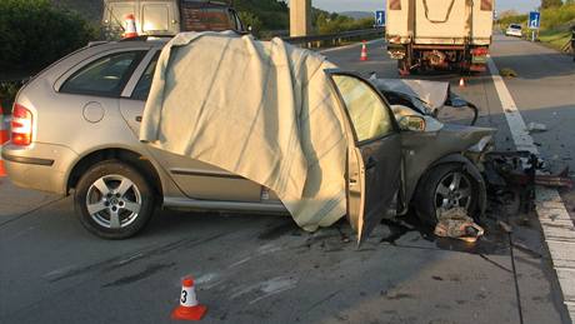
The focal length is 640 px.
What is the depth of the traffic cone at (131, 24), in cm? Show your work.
Opposite edges: (127, 14), (131, 37)
Real size ~ 37.1 cm
Size in the image = sqrt((131 - 127)**2 + (37 - 14)**2) = 23 px
Depth = focal length * real size / size in the image = 640 * 37.1 / 23 = 1032.3 cm
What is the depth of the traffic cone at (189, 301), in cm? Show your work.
Opposite edges: (189, 276), (189, 320)
Real size ~ 26.9 cm
Size in the image = 320 - 276 = 44 px
Depth = focal length * real size / size in the image = 640 * 26.9 / 44 = 391.3 cm
